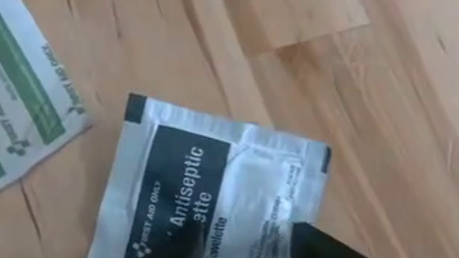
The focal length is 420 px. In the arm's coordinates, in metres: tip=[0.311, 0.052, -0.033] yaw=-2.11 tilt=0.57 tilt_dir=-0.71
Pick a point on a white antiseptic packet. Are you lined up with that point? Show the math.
White antiseptic packet: at (217, 193)
Going straight down, the gripper lands at: (252, 237)
Error right in the image ≈ -0.013 m
Error up in the image ≈ 0.008 m
Image right, in the arm's axes = (cos(yaw), sin(yaw)) = (cos(-2.11), sin(-2.11)) = (-0.513, -0.858)
Image up, in the arm's axes = (-sin(yaw), cos(yaw)) = (0.858, -0.513)
Move = error right × image right + error up × image up = -0.013 × (-0.513, -0.858) + 0.008 × (0.858, -0.513) = (0.014, 0.007) m
New position = tip + move = (0.311, 0.052) + (0.014, 0.007) = (0.325, 0.059) m
Distance to move = √(0.014² + 0.007²) = 0.016 m
Lined up (within 0.02 m)? 0.016 < 0.02, so yes
